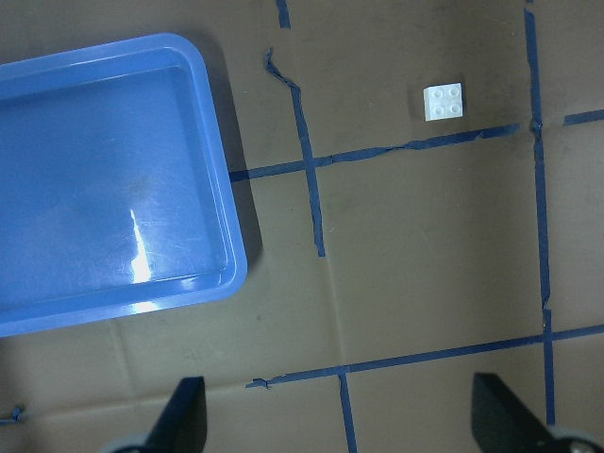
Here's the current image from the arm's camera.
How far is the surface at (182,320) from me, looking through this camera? approximately 49.1 cm
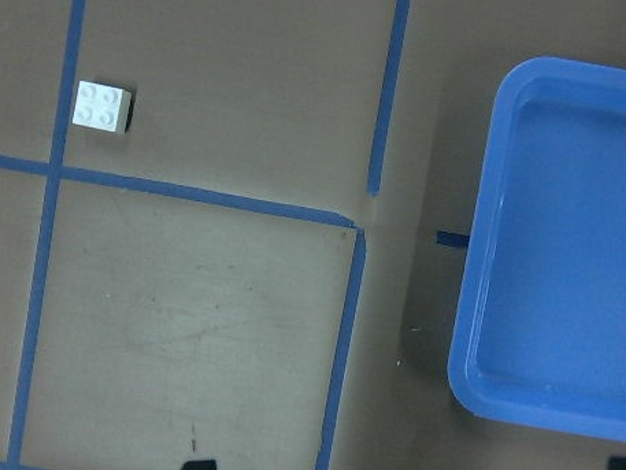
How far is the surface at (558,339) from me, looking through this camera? approximately 47.2 cm
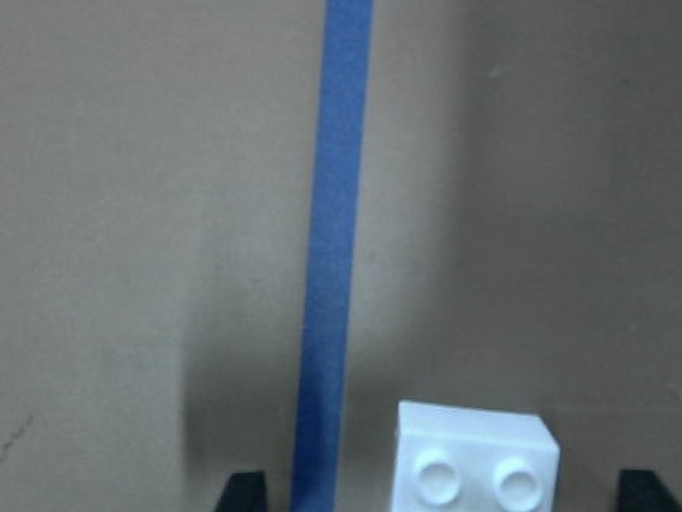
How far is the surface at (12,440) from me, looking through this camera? approximately 17.3 cm
